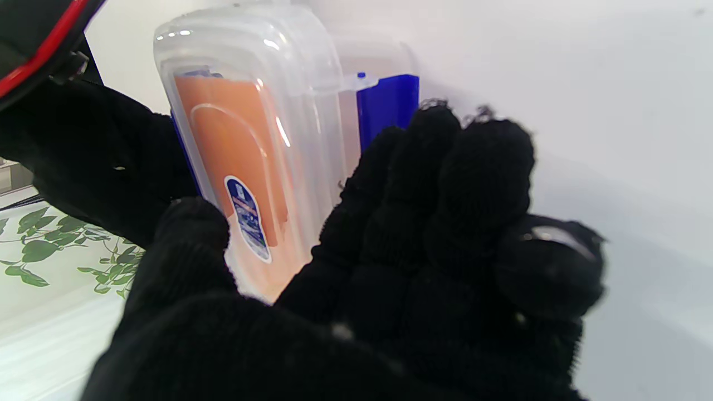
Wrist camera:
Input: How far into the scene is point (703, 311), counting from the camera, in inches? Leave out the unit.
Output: 4.2
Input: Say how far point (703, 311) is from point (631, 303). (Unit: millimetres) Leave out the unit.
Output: 20
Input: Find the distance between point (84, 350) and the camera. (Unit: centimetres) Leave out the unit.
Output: 54.5
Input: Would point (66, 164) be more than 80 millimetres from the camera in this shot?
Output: Yes
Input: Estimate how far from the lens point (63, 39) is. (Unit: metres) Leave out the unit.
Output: 0.123
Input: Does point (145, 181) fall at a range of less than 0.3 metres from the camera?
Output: Yes
